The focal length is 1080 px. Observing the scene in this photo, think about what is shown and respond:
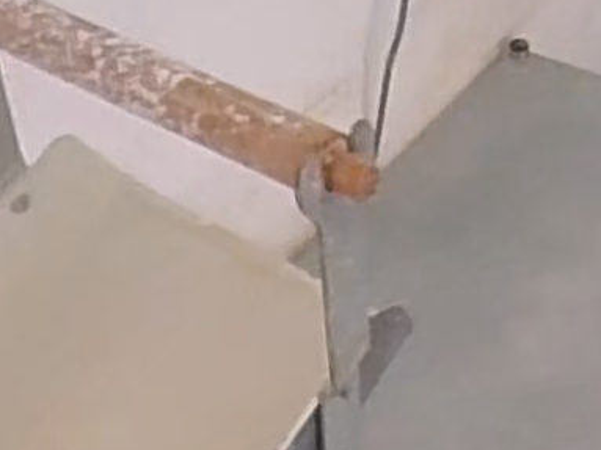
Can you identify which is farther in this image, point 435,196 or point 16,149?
point 435,196

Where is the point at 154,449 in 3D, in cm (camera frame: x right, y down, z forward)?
(-8.0, 12.5, 62.1)

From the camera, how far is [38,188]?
0.631 metres

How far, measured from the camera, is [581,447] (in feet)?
2.988

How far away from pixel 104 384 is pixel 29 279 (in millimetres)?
71

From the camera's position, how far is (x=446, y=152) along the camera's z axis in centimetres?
119.3

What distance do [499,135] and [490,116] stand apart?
0.114 feet

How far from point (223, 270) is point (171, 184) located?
59mm

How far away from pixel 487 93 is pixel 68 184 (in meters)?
0.739

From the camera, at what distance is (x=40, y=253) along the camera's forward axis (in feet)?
2.060

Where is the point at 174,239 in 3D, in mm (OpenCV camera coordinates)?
(-70, 8, 636)

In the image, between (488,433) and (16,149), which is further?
(488,433)

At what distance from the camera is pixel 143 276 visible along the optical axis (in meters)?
0.632

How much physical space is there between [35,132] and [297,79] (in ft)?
1.553

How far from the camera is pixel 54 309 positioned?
24.64 inches

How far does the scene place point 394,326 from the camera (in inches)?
20.88

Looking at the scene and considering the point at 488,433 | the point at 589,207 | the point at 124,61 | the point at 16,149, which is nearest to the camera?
the point at 124,61

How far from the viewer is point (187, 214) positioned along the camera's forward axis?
641 mm

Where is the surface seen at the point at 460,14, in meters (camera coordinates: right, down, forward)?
(0.181, -0.239, 1.216)

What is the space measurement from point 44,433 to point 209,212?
0.150 meters

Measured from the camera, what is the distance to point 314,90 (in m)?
1.082

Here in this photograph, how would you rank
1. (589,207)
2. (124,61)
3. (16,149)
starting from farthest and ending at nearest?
(589,207), (16,149), (124,61)
